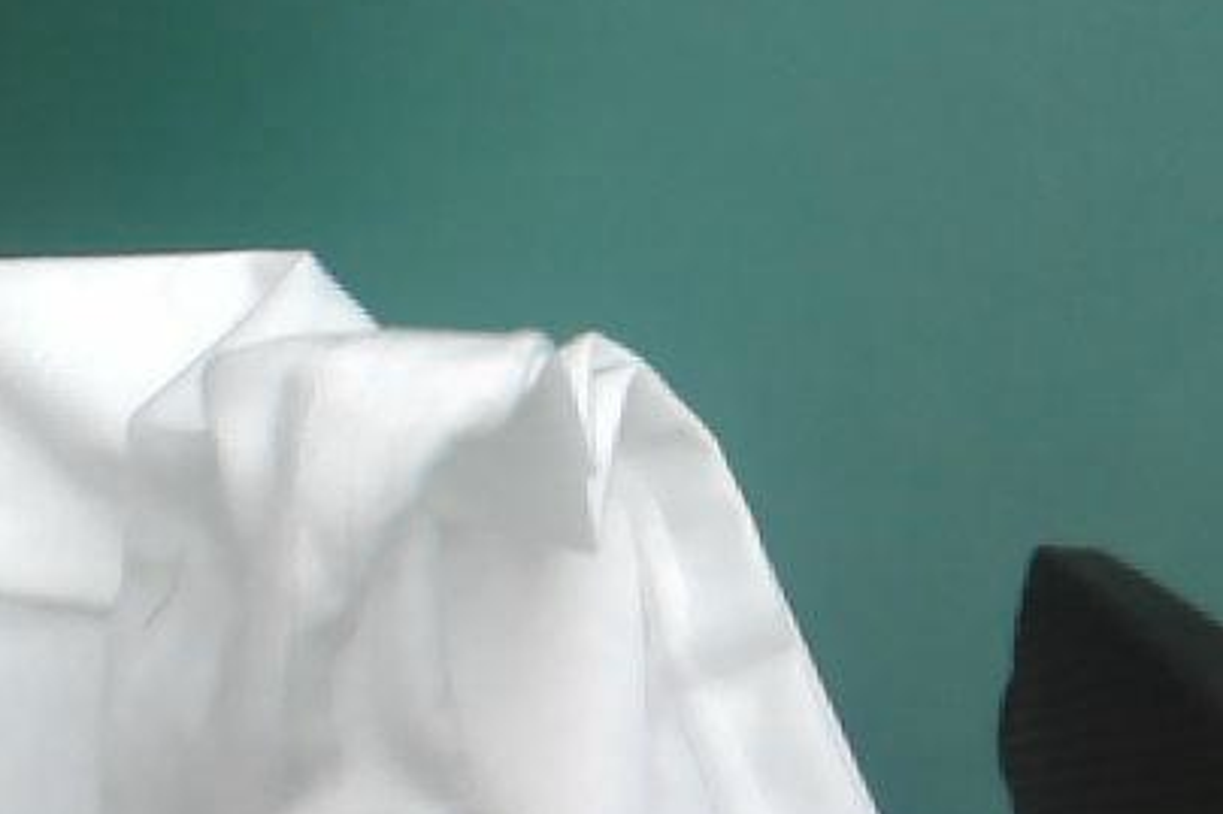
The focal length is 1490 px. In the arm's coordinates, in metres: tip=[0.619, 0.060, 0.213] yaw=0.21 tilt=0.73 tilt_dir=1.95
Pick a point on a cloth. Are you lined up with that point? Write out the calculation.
Cloth: pixel (401, 555)
Going straight down, the gripper lands at: (567, 720)
Offset right in the picture ~ -0.017 m
Offset up in the picture ~ 0.017 m
Picture right, in the arm's axes = (cos(yaw), sin(yaw)) = (cos(0.21), sin(0.21)) = (0.978, 0.208)
Picture up, in the arm's axes = (-sin(yaw), cos(yaw)) = (-0.208, 0.978)
Move = offset right * picture right + offset up * picture up = -0.017 * (0.978, 0.208) + 0.017 * (-0.208, 0.978) = (-0.020, 0.013) m
Target = tip + move = (0.619, 0.060) + (-0.020, 0.013) = (0.599, 0.073) m
Length of the move = sqrt((-0.020)**2 + 0.013**2) = 0.024 m
Lined up (within 0.02 m)? 0.024 >= 0.02, so no
